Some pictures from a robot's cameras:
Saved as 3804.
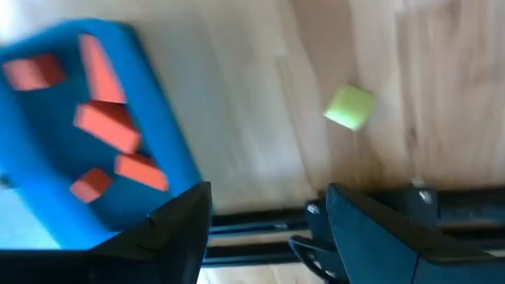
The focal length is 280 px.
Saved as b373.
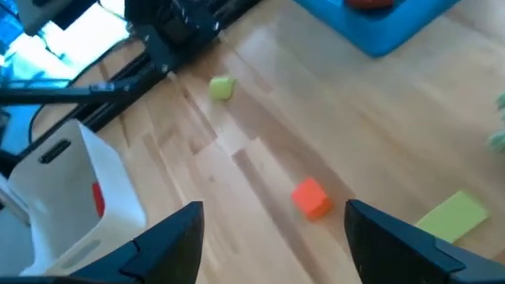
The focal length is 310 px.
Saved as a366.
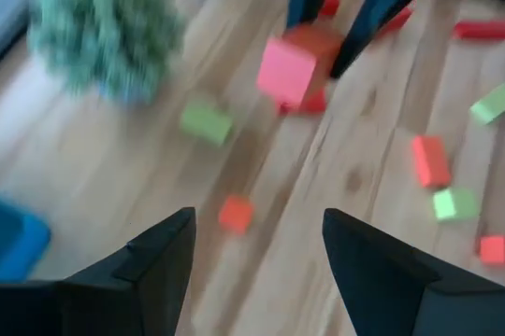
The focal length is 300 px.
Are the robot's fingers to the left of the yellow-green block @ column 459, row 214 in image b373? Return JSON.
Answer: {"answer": true}
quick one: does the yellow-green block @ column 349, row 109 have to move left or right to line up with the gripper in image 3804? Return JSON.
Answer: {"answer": "left"}
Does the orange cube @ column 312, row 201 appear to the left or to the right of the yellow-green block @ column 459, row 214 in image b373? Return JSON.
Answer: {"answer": "left"}
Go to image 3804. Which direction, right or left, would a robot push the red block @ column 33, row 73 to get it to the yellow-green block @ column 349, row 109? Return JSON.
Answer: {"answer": "right"}
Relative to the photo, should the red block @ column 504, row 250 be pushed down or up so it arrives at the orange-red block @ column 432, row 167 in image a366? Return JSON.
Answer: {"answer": "up"}
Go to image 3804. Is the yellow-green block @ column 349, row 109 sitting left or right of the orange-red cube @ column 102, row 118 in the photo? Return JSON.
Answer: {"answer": "right"}
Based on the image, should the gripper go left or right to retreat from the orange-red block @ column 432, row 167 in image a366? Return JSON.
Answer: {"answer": "left"}
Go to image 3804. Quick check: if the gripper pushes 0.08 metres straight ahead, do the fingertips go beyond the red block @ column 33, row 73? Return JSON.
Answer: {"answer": false}
